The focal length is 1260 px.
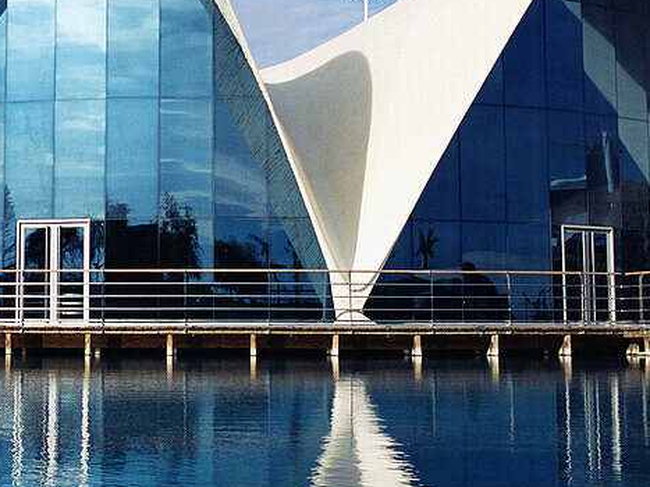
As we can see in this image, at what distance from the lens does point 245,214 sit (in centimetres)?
2310

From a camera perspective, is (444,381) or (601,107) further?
(601,107)

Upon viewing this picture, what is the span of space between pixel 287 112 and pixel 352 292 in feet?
14.6

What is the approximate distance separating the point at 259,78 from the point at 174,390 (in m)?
8.16

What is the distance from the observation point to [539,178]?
2428 cm

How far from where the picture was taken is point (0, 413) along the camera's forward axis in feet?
41.8

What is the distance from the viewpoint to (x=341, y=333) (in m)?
20.8

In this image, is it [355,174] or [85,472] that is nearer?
[85,472]

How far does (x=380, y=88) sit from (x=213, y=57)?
3189mm

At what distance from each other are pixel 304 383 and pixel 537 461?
694cm

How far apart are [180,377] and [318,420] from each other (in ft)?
17.5

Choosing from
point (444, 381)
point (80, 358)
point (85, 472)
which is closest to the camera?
point (85, 472)

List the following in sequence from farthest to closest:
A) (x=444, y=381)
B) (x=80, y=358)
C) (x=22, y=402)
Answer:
(x=80, y=358)
(x=444, y=381)
(x=22, y=402)

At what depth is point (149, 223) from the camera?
23.2 metres

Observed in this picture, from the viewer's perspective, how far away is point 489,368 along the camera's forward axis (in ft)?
65.1

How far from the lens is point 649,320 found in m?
25.8

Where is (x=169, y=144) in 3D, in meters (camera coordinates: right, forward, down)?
(-2.88, 23.30, -1.84)

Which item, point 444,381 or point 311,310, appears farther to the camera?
point 311,310

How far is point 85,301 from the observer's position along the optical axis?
76.3ft

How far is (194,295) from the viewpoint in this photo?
22930mm

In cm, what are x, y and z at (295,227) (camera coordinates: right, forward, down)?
(-53, 2303, -29)

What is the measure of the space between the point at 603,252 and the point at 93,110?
1014 centimetres

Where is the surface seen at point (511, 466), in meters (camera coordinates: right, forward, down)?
(1.36, 9.79, 1.65)
